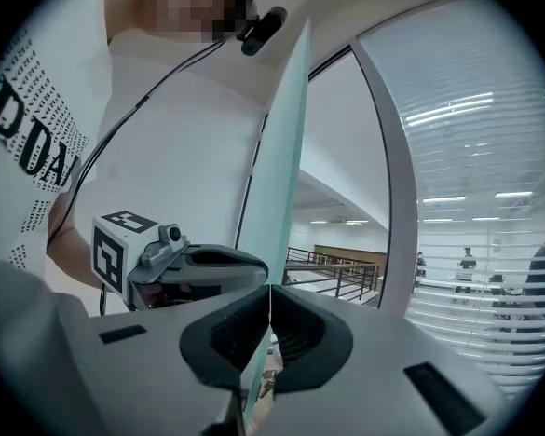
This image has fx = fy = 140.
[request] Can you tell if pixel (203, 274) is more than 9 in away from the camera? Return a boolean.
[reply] false
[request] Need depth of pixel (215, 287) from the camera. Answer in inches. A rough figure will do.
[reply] 4 in
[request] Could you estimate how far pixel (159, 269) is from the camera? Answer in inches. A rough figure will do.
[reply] 4 in
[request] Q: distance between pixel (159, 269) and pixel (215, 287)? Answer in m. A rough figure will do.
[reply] 0.05 m
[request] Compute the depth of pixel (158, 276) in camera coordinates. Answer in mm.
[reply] 87 mm
